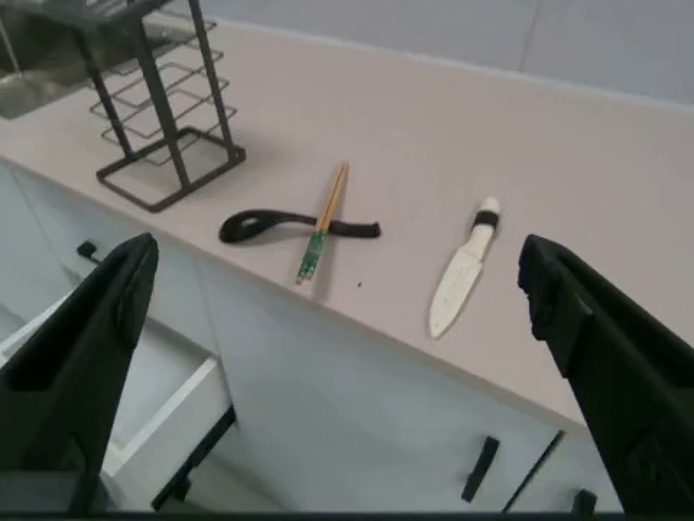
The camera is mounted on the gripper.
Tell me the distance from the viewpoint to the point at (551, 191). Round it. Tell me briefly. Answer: 56 cm.
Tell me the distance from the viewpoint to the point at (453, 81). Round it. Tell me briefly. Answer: 78 cm.
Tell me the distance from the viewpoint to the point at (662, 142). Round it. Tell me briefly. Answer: 66 cm.
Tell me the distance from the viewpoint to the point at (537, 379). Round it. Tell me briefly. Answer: 37 cm.
